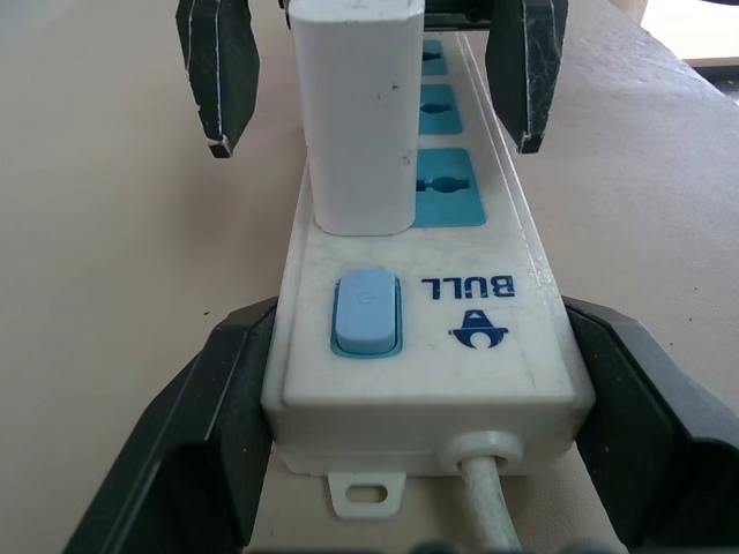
Taking depth into account, point (465, 382) and the power strip at pixel (462, 335) are 1.1 centimetres apart.
The power strip at pixel (462, 335) lies at roughly 8.8 centimetres from the camera.
Looking at point (194, 260) and point (465, 382), what sits nearer the lens is point (465, 382).
